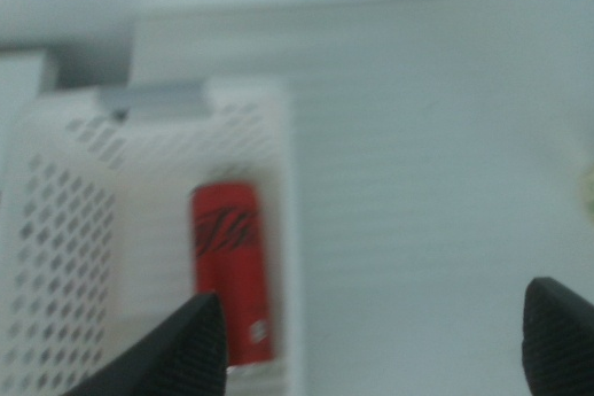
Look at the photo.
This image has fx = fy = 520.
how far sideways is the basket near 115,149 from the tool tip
18.7 centimeters left
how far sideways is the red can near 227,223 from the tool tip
10.8 centimeters left
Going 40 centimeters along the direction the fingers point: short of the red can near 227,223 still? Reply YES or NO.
NO
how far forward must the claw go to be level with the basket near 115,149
around 27.4 centimeters
